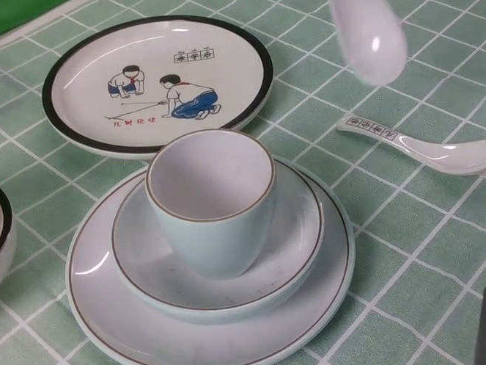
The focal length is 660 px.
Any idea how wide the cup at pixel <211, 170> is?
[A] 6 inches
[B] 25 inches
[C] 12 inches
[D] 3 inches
[D] 3 inches
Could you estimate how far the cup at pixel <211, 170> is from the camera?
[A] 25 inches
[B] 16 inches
[B] 16 inches
